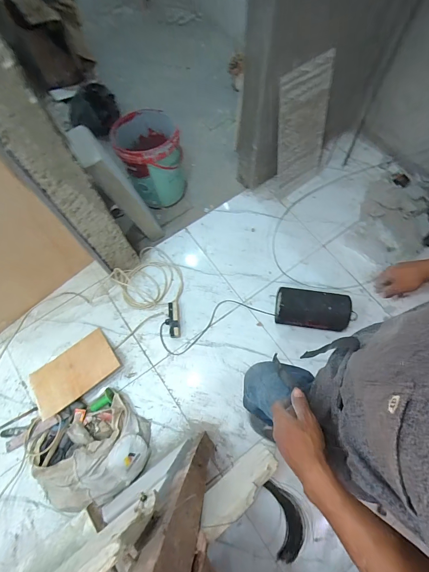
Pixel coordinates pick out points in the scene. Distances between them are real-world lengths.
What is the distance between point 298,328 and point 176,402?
0.613 metres

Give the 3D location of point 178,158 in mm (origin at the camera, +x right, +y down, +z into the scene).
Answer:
(-163, -569, 1344)

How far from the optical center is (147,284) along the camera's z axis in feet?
4.639

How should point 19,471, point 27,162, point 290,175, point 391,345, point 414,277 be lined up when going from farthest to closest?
point 290,175
point 19,471
point 27,162
point 414,277
point 391,345

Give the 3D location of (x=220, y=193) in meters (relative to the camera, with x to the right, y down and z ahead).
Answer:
(0.033, -0.519, 1.685)

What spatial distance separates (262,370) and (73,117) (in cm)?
172.3

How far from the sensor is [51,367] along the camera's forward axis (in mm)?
1233

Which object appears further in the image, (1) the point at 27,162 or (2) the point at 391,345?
(1) the point at 27,162

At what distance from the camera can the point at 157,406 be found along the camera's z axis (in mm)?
1235

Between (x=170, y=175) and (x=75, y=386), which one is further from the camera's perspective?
(x=170, y=175)

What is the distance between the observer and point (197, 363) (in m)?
1.296

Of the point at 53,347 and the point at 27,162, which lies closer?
the point at 27,162

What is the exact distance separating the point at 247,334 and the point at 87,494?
84.9 cm

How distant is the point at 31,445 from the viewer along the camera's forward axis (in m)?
1.126

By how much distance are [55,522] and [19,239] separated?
42.40 inches

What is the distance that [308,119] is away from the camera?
4.263 ft

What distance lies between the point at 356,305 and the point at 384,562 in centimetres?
116.9

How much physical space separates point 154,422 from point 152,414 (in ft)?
0.104

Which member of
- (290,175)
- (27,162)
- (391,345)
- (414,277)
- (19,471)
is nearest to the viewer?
(391,345)

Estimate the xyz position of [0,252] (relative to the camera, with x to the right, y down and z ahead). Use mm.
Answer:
(-845, -133, 1189)

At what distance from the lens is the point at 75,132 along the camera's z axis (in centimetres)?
107.3

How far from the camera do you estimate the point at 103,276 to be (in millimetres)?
1444

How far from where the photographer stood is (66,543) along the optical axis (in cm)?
44.8
